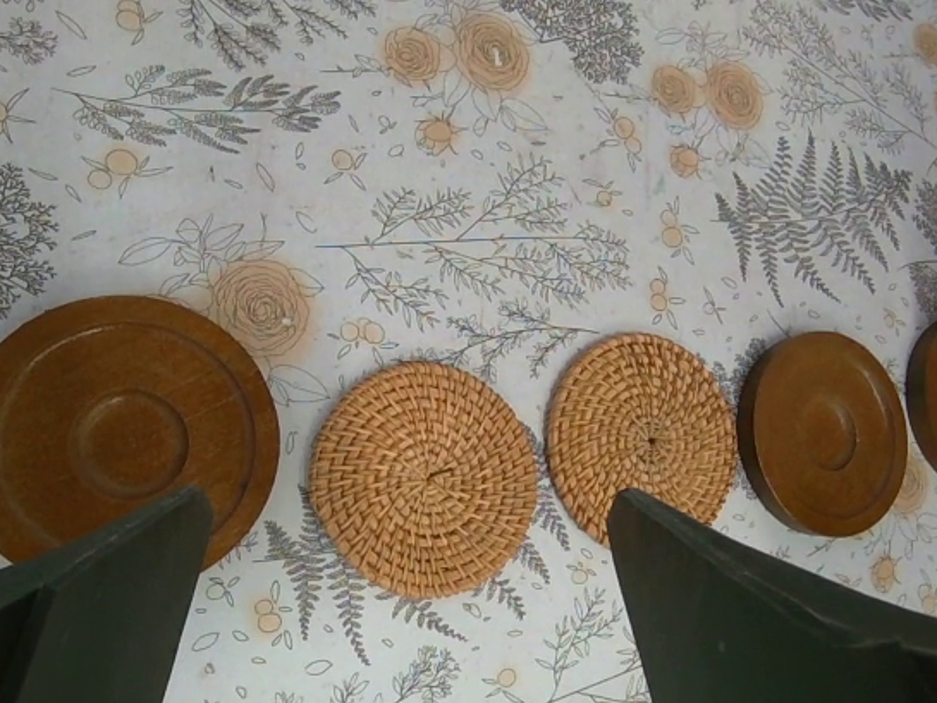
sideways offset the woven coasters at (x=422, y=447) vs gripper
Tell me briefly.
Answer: Around 3 mm right.
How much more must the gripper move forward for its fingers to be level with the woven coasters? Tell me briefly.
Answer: 90 mm from the fingertips.
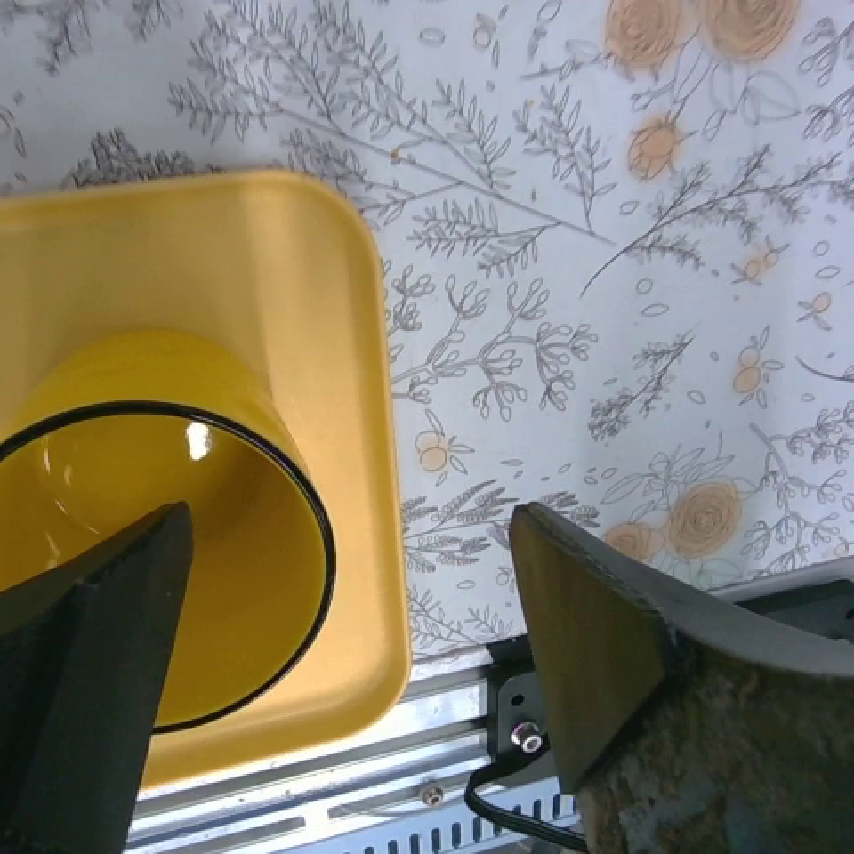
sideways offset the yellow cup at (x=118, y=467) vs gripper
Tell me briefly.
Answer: Around 79 mm left.
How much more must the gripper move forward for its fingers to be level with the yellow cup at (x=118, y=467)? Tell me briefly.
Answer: 60 mm from the fingertips.
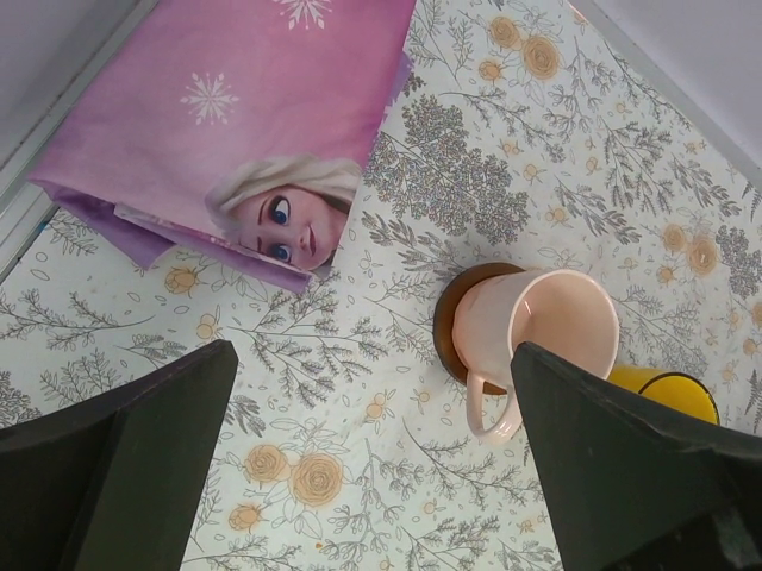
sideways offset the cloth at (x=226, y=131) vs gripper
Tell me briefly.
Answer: Around 97 mm left.
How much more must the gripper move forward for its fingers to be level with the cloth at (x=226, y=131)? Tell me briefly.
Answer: 190 mm from the fingertips.
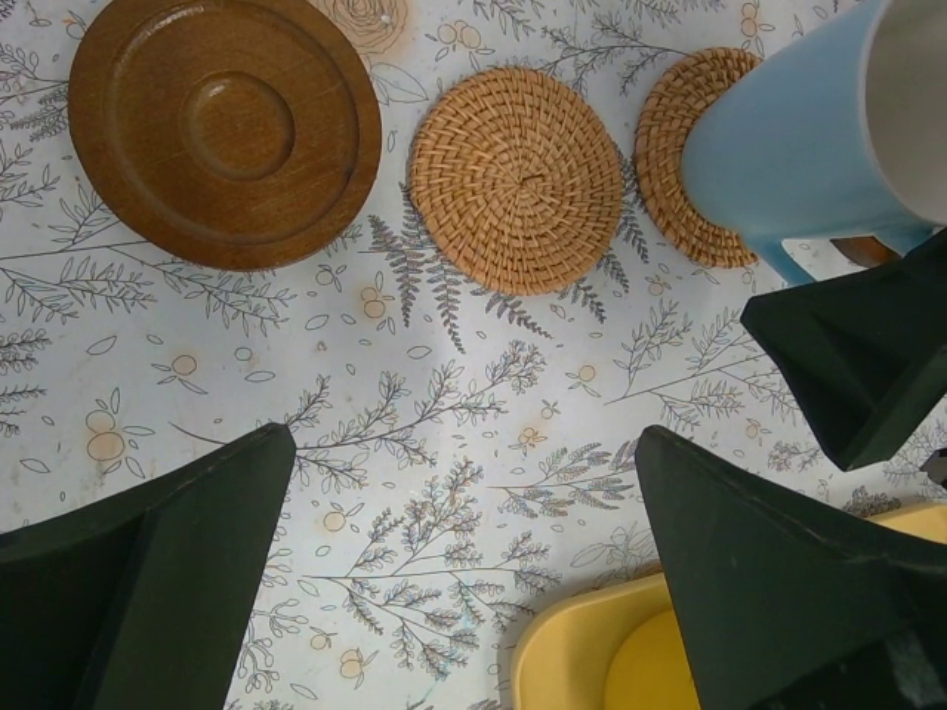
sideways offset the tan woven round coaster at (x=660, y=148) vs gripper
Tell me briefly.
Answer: Around 92 mm right.
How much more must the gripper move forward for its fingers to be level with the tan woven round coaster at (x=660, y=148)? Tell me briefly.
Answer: 173 mm from the fingertips.
